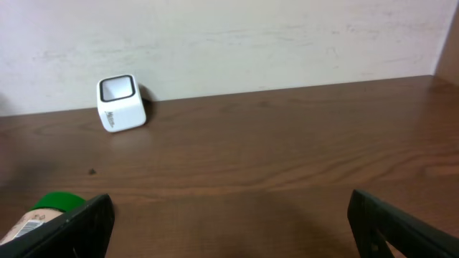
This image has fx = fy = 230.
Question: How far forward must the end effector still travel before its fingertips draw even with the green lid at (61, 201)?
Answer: 120 millimeters

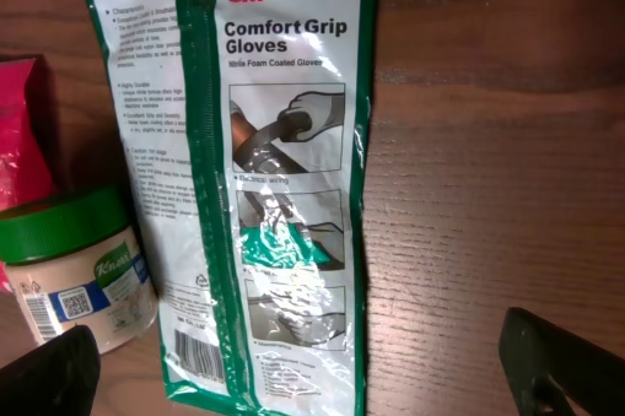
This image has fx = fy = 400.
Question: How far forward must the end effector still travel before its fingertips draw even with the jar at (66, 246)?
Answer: 96 millimeters

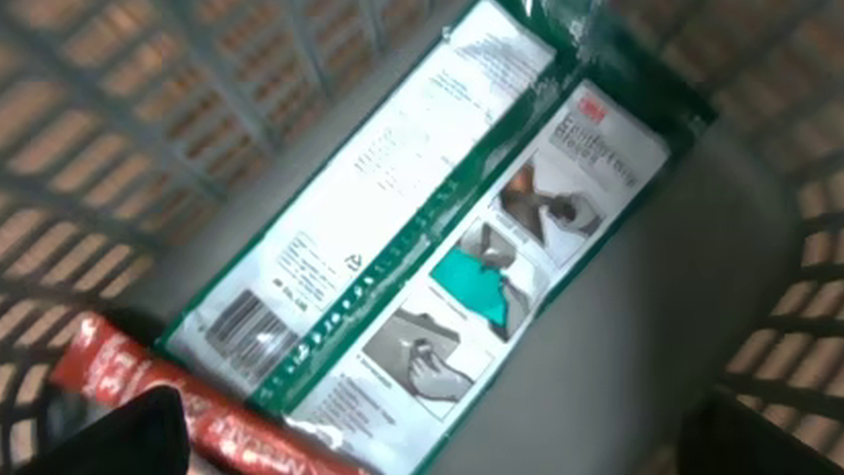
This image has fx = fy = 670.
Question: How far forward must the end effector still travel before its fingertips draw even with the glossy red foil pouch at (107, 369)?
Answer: 164 millimeters

